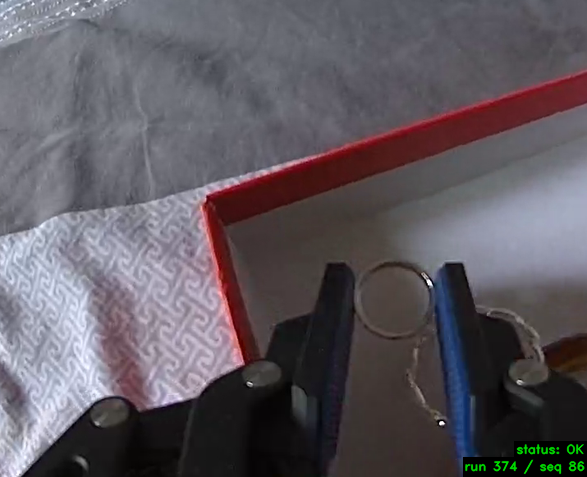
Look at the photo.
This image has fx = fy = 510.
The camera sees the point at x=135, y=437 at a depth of seven centimetres.
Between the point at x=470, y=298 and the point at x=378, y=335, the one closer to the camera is the point at x=470, y=298.
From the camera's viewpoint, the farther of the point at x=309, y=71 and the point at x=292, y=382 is the point at x=309, y=71.
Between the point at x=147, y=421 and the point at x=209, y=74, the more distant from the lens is the point at x=209, y=74.
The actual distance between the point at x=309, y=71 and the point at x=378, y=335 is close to twelve centimetres.
